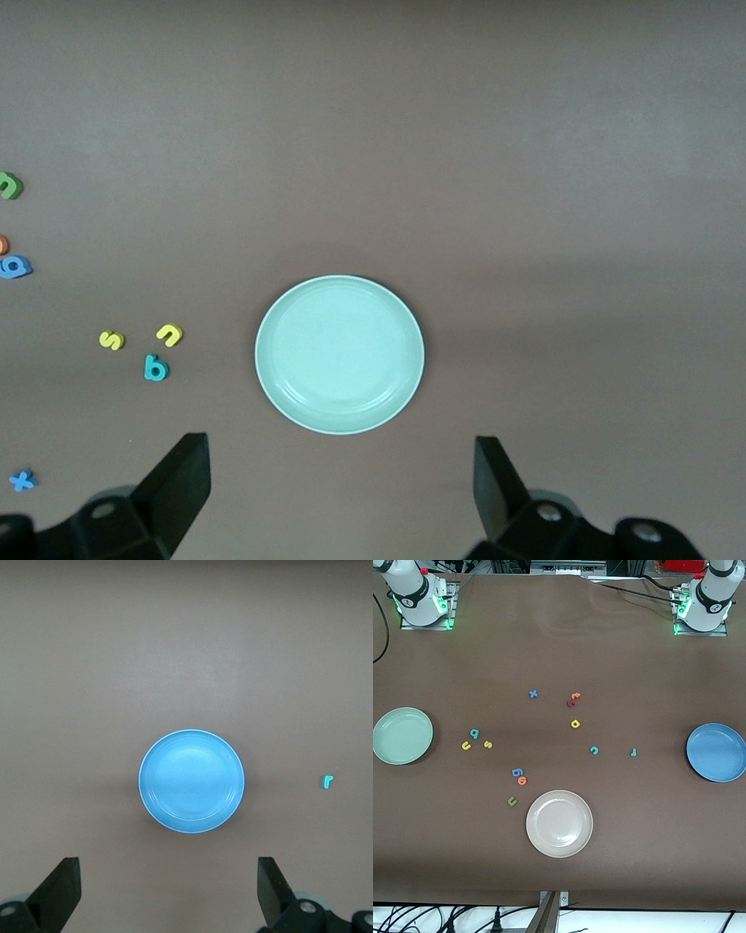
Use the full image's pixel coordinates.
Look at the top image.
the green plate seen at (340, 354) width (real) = 199 mm
